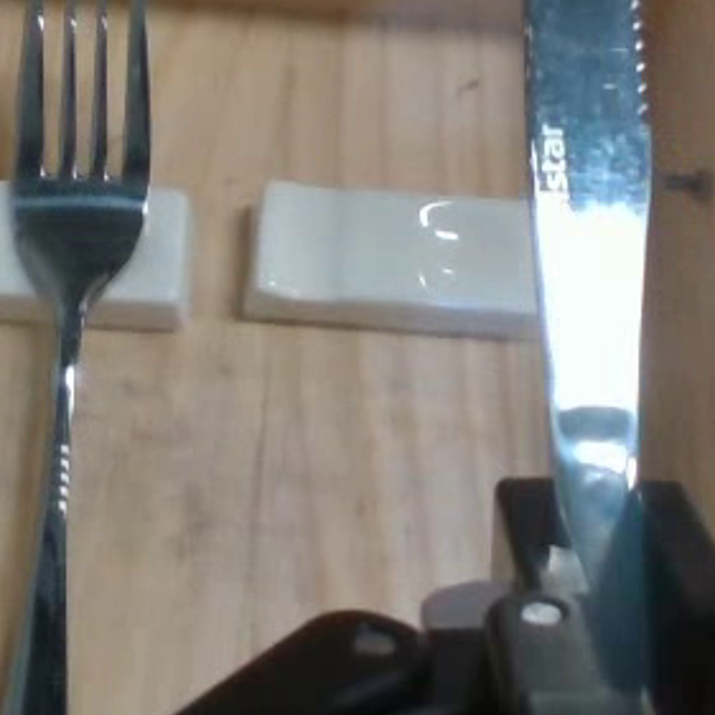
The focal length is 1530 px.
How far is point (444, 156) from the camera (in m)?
0.41
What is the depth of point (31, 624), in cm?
35.1
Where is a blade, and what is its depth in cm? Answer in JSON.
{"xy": [583, 69], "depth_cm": 18.0}
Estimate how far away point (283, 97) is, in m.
0.41
